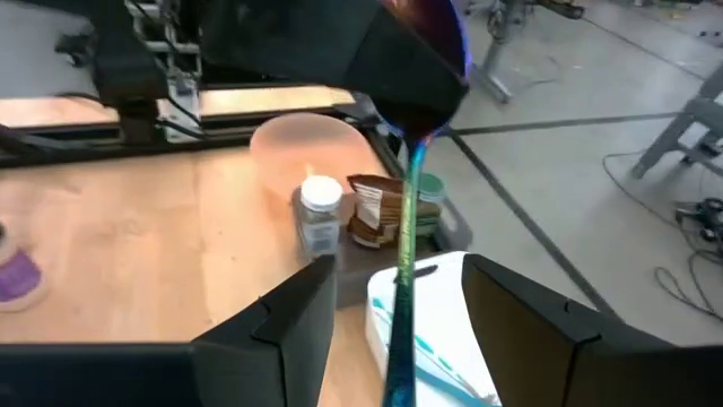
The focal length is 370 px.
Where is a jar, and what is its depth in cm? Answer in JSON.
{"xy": [322, 191], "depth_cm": 40.6}
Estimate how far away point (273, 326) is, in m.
0.063
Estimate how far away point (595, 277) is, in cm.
166.3
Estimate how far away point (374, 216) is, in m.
0.449
